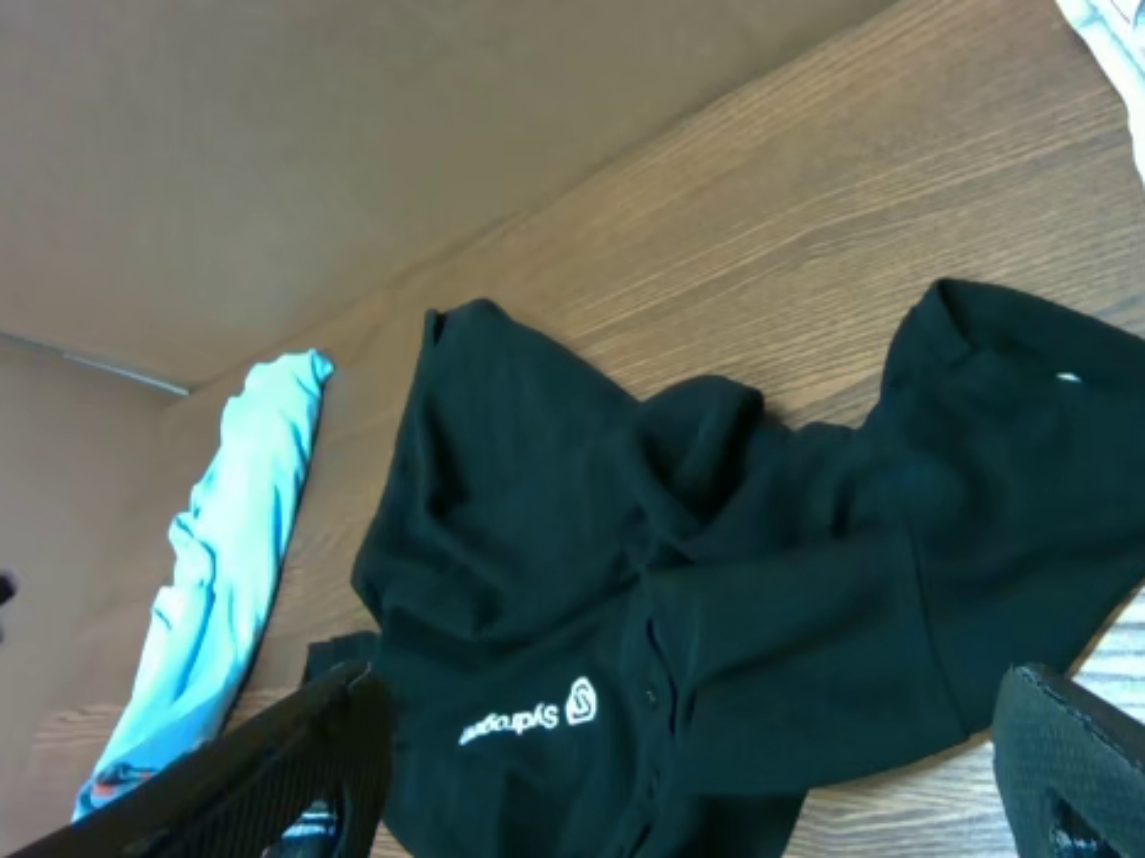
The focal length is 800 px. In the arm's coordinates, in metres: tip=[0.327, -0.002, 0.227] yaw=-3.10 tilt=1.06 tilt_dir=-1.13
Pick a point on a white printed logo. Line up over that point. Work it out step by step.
White printed logo: pixel (538, 719)
Where the gripper would land: (1092, 800)
Gap right in the picture ≈ -0.254 m
Gap up in the picture ≈ 0.044 m
Picture right, in the arm's axes = (cos(yaw), sin(yaw)) = (cos(-3.10), sin(-3.10)) = (-0.999, -0.042)
Picture up, in the arm's axes = (-sin(yaw), cos(yaw)) = (0.042, -0.999)
Move = gap right × picture right + gap up × picture up = -0.254 × (-0.999, -0.042) + 0.044 × (0.042, -0.999) = (0.256, -0.033) m
Target = tip + move = (0.327, -0.002) + (0.256, -0.033) = (0.583, -0.035) m
Distance to move = √(0.256² + (-0.033)²) = 0.258 m
Lined up already (within 0.02 m)? 0.258 ≥ 0.02, so no
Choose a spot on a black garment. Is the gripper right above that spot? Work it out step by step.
Black garment: pixel (788, 587)
Where the gripper would land: (1092, 800)
Gap right in the picture ≈ -0.082 m
Gap up in the picture ≈ 0.073 m
Picture right, in the arm's axes = (cos(yaw), sin(yaw)) = (cos(-3.10), sin(-3.10)) = (-0.999, -0.042)
Picture up, in the arm's axes = (-sin(yaw), cos(yaw)) = (0.042, -0.999)
Move = gap right × picture right + gap up × picture up = -0.082 × (-0.999, -0.042) + 0.073 × (0.042, -0.999) = (0.085, -0.069) m
Target = tip + move = (0.327, -0.002) + (0.085, -0.069) = (0.412, -0.071) m
Distance to move = √(0.085² + (-0.069)²) = 0.109 m
Lined up (within 0.02 m)? 0.109 ≥ 0.02, so no
